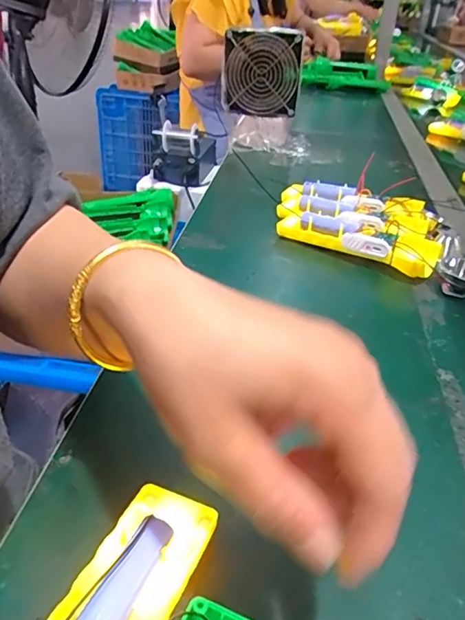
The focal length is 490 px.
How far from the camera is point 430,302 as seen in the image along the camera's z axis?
0.443m

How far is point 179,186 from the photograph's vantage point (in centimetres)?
108.8

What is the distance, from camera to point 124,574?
0.697ft

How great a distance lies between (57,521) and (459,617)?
20.2 centimetres

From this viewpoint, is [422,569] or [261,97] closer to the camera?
[422,569]

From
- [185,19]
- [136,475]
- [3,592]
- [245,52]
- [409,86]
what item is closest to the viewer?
[3,592]

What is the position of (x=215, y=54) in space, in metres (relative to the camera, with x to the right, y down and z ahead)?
(-0.045, -0.683, 1.309)

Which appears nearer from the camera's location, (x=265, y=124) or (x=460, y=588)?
(x=460, y=588)

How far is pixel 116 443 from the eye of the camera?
0.323 m

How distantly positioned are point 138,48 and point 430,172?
151.8cm

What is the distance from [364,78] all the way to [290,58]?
0.575m

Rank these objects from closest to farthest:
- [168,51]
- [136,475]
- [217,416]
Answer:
[217,416] < [136,475] < [168,51]

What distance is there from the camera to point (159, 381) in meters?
0.172

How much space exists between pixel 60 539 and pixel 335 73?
47.93 inches

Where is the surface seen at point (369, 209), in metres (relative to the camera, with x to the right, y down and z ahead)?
(0.150, -0.110, 0.539)

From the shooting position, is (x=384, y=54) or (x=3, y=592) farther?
(x=384, y=54)

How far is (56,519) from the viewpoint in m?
0.260

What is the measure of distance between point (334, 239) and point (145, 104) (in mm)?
1681

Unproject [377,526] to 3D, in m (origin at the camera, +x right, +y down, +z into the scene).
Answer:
(0.048, 0.071, 0.161)

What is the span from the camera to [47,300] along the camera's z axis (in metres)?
0.254

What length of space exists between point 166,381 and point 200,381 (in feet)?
0.044

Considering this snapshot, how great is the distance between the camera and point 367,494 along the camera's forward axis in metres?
0.159

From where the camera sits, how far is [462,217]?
0.586 m
